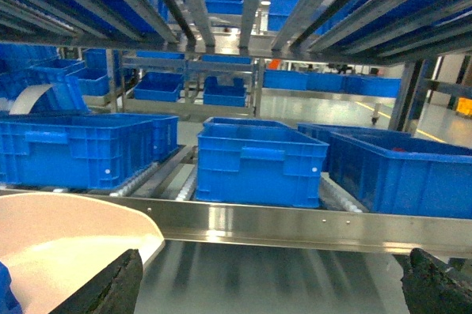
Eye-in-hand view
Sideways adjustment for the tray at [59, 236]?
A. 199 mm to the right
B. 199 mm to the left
B.
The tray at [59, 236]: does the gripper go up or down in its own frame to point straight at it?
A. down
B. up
A.
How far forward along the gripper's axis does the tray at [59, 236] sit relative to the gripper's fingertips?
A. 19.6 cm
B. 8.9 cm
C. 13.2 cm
A.
